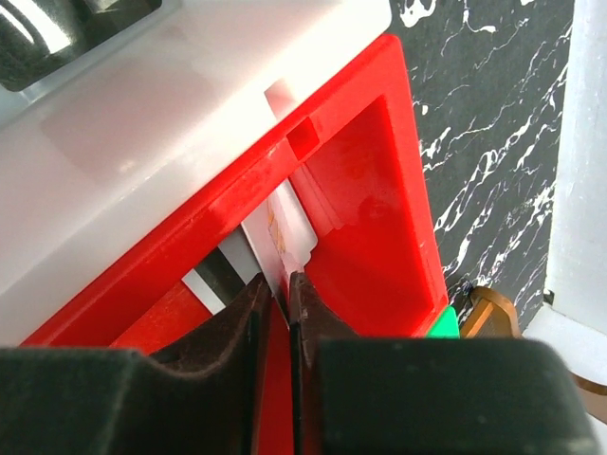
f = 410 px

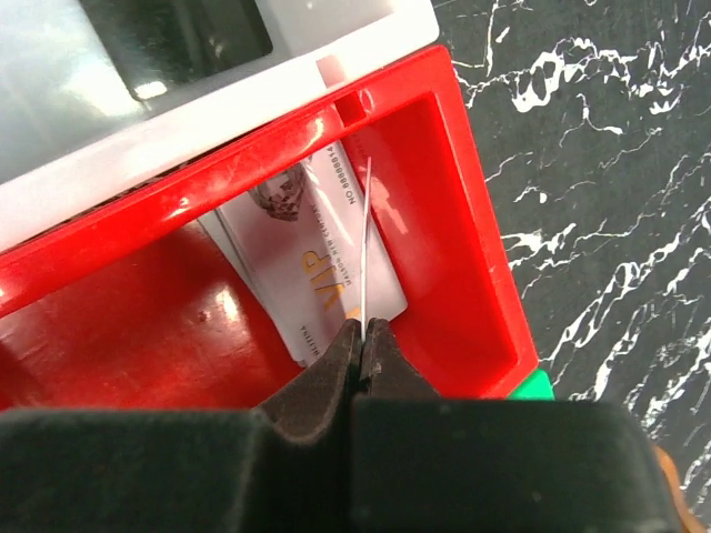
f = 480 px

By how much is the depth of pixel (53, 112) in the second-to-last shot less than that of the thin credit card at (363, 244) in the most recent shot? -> 94 mm
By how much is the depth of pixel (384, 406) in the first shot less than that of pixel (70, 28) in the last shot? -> 125 mm
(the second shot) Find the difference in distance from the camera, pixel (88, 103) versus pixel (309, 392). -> 76 mm
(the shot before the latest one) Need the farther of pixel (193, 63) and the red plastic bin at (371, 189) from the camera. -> the red plastic bin at (371, 189)
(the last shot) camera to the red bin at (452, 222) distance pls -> 157 mm
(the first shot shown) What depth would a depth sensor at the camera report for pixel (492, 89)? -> 291 mm
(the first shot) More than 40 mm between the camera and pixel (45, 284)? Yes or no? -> yes
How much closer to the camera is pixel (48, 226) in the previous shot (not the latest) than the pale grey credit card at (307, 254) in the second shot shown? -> 128 mm
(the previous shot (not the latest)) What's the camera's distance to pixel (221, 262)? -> 175 mm
